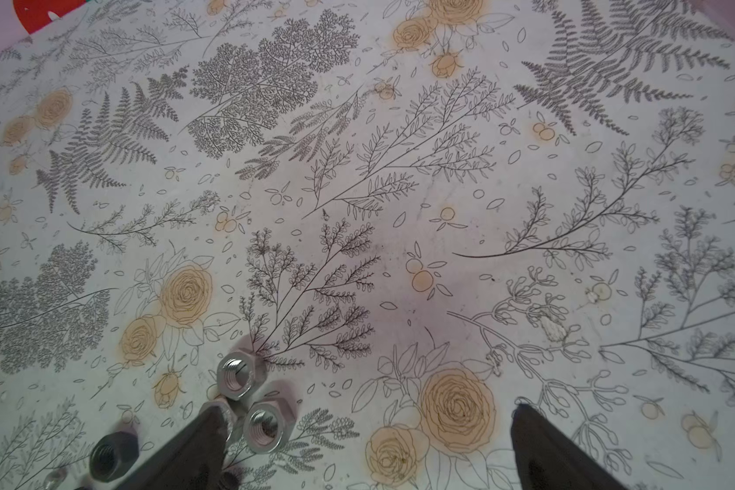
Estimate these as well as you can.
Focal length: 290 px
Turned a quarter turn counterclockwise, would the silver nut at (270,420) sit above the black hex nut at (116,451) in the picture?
Yes.
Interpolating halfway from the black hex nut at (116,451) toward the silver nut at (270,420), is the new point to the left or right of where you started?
Right.
